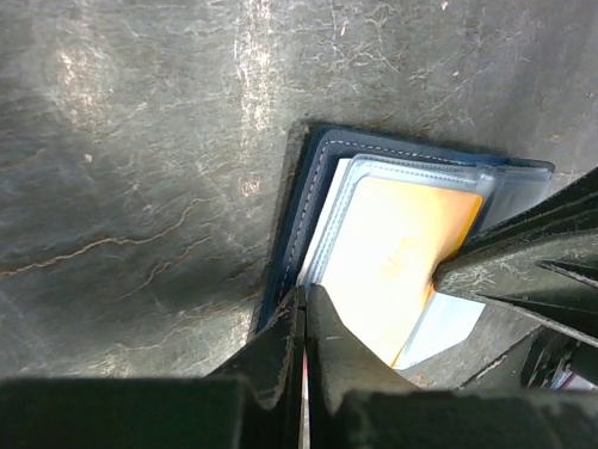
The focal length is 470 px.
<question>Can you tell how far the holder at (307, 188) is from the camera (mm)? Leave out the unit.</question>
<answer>134</answer>
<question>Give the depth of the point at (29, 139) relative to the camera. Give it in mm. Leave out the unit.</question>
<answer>87</answer>
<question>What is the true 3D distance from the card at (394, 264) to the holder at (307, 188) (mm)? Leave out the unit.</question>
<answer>51</answer>
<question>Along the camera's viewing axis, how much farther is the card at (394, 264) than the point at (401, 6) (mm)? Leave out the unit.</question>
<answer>30</answer>
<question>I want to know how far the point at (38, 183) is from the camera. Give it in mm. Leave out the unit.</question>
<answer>91</answer>
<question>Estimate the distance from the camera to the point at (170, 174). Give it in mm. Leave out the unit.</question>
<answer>109</answer>
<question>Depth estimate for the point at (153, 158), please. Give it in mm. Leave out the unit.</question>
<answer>105</answer>
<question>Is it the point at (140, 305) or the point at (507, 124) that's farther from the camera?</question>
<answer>point at (507, 124)</answer>
